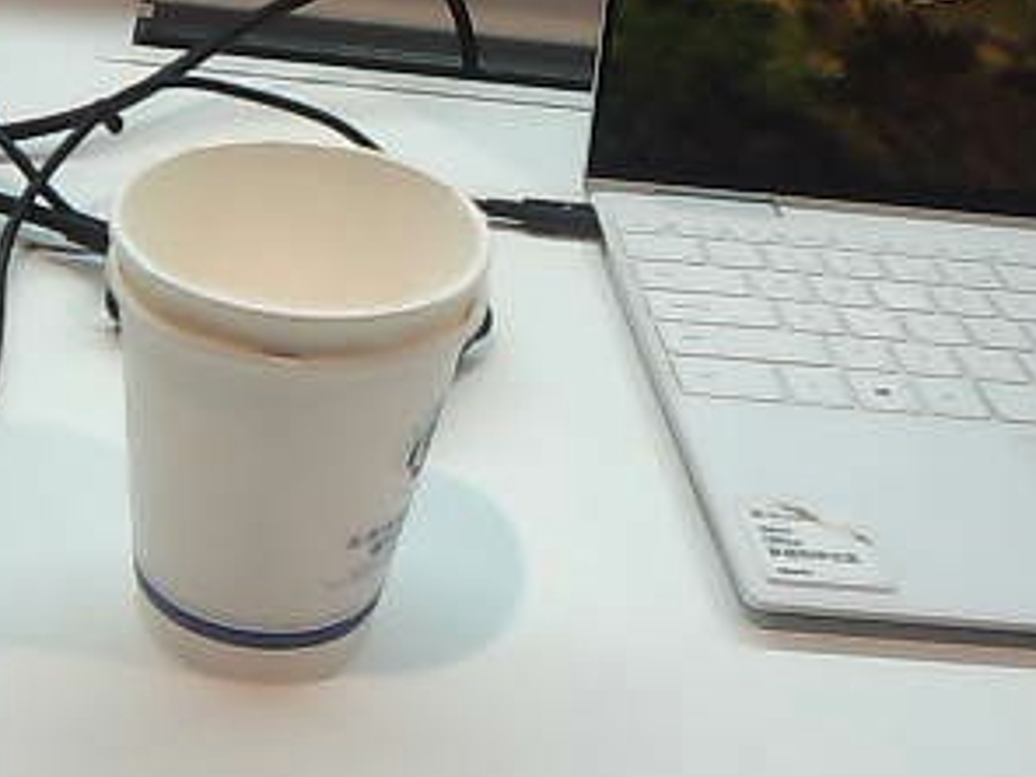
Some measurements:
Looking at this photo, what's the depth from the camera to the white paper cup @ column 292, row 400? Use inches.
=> About 11.2 in.
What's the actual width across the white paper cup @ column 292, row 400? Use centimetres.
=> It's about 6.0 cm across.
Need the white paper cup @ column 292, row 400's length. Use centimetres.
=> close to 10.9 cm
